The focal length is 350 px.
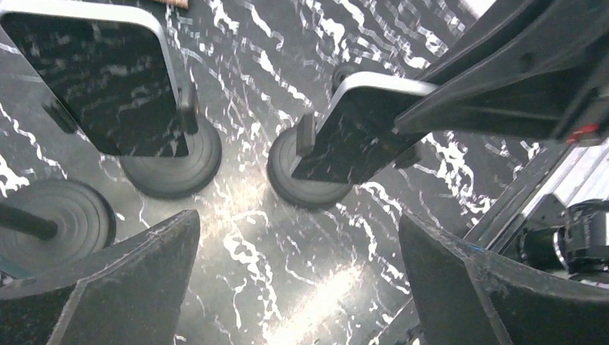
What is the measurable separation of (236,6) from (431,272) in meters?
0.486

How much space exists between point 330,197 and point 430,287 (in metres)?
0.315

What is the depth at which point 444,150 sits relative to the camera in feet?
1.678

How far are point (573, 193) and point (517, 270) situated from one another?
23.59 inches

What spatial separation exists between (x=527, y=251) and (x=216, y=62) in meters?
0.491

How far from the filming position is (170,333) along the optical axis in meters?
0.117

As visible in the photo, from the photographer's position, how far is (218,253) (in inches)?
15.32

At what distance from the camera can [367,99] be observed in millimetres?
193

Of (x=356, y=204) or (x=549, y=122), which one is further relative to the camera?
(x=356, y=204)

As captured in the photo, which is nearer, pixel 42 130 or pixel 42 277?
pixel 42 277

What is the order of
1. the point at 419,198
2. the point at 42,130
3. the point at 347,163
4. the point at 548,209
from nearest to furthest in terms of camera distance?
1. the point at 347,163
2. the point at 42,130
3. the point at 419,198
4. the point at 548,209

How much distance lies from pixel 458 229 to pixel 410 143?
288 millimetres

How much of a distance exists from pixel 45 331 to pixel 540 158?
654 mm

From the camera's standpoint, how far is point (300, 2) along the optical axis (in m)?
0.525

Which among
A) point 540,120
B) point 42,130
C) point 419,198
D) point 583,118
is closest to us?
point 583,118

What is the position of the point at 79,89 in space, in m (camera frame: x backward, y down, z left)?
(-0.200, -0.048, 0.130)

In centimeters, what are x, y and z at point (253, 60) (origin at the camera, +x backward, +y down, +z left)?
(-47.5, -15.2, 6.9)

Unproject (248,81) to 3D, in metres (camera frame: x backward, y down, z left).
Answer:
(-0.464, -0.120, 0.073)

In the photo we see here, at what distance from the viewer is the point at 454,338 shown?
0.095 metres

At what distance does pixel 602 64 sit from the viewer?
12.9 cm

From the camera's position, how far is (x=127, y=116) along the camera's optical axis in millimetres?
228

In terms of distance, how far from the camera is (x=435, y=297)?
0.358 feet

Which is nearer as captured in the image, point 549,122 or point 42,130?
point 549,122
